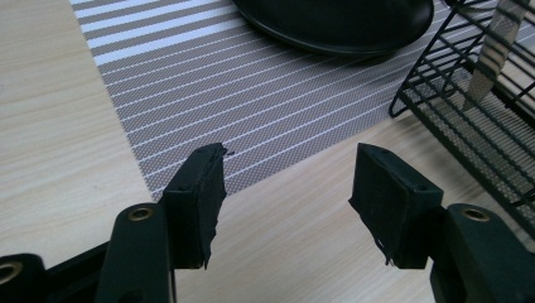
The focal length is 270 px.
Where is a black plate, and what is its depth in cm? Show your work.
Position in the image: (341, 24)
Edge pixels: (259, 28), (427, 28)
Apparent span = 427 - 259 = 168 px
True span ~ 15.4 cm
Distance = focal length * true span / apparent span = 270 * 15.4 / 168 = 24.8 cm
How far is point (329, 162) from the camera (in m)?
0.199
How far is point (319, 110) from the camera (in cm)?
22.2
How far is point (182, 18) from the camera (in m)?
0.263
